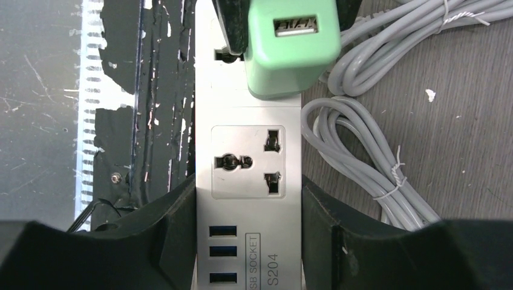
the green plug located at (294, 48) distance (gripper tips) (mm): 92
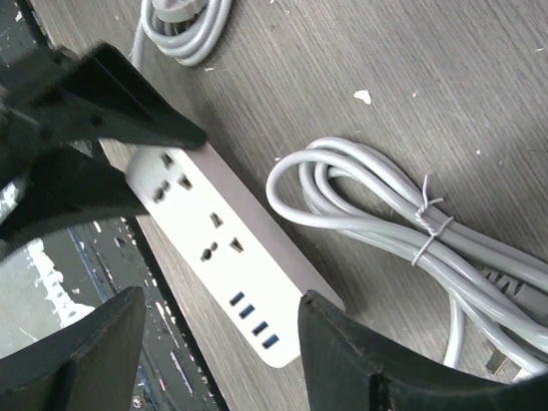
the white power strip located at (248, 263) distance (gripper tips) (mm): 103
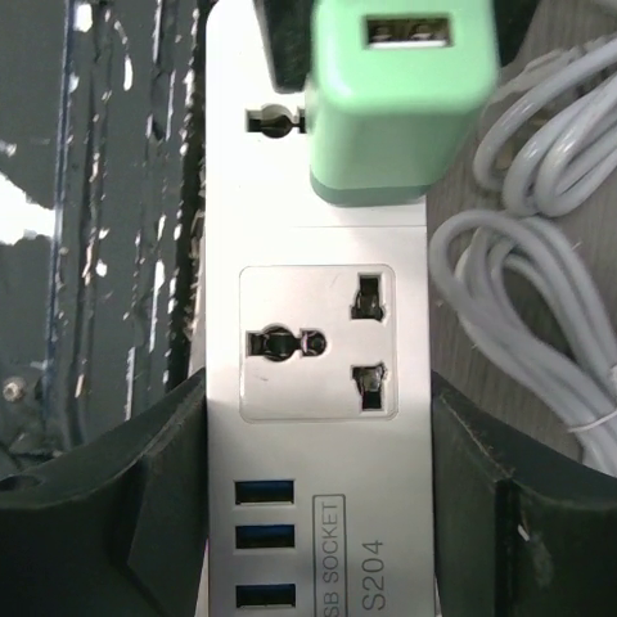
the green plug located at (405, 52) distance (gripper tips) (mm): 93
